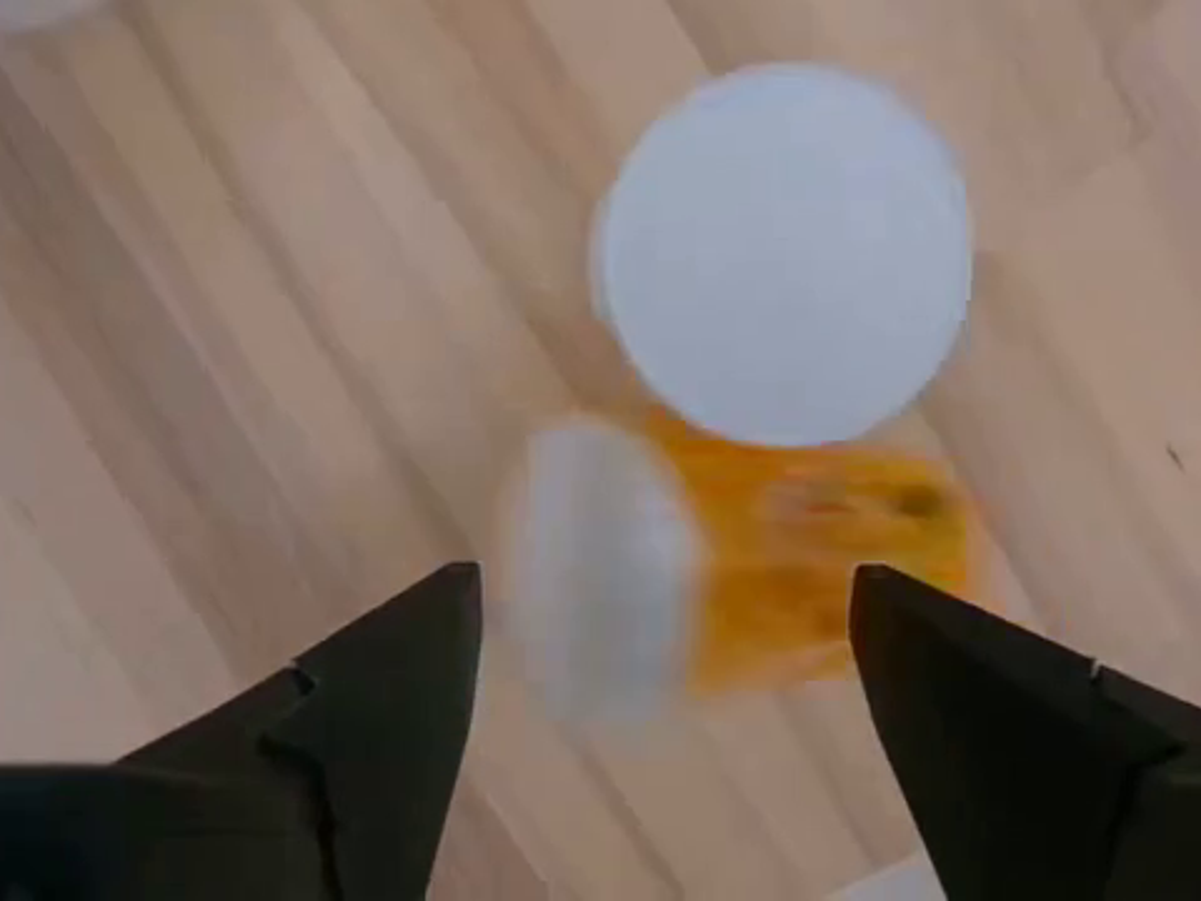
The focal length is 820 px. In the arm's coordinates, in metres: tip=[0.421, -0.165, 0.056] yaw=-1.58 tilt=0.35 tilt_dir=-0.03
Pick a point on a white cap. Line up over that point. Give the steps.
White cap: at (781, 221)
Where the gripper would land: (650, 545)
Error right in the picture ≈ 0.012 m
Error up in the picture ≈ 0.047 m
Picture right, in the arm's axes = (cos(yaw), sin(yaw)) = (cos(-1.58), sin(-1.58)) = (-0.009, -1.000)
Picture up, in the arm's axes = (-sin(yaw), cos(yaw)) = (1.000, -0.009)
Move = error right × picture right + error up × picture up = 0.012 × (-0.009, -1.000) + 0.047 × (1.000, -0.009) = (0.047, -0.012) m
New position = tip + move = (0.421, -0.165) + (0.047, -0.012) = (0.468, -0.177) m
Length of the move = √(0.047² + (-0.012)²) = 0.049 m
Lined up to begin with (within 0.02 m)? 0.049 ≥ 0.02, so no
